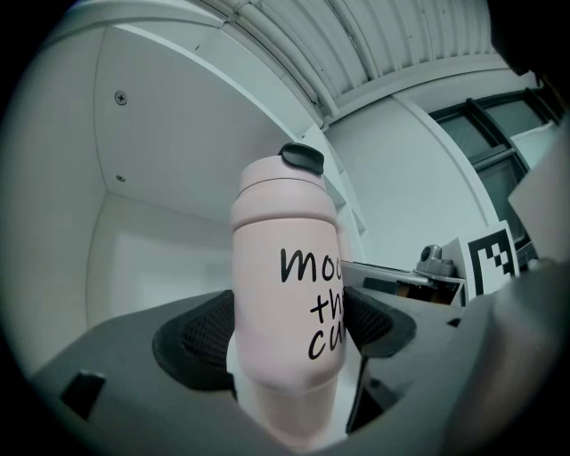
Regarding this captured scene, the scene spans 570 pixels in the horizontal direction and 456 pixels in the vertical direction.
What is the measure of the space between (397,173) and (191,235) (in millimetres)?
1056

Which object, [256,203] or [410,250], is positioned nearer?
[256,203]

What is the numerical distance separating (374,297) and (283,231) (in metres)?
0.061

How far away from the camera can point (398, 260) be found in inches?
23.69

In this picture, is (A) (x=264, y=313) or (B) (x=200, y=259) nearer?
(A) (x=264, y=313)

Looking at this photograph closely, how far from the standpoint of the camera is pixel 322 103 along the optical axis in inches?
30.40

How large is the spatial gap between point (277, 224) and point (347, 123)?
1.420 metres

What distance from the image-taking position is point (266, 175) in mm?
83

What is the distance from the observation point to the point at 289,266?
6.5 centimetres

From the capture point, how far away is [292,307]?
2.37 inches

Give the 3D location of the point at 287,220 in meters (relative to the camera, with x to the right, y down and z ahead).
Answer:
(0.000, -0.003, 0.072)

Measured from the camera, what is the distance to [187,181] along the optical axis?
0.489ft

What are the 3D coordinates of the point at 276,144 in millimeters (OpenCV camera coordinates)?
(-10, -82, 124)

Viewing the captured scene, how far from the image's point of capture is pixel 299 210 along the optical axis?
0.074 metres

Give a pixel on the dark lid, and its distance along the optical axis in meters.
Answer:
(301, 159), 0.086 meters

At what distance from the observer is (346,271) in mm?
117

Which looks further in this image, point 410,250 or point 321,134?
point 410,250

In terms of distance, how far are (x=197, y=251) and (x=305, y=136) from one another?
43.8 cm
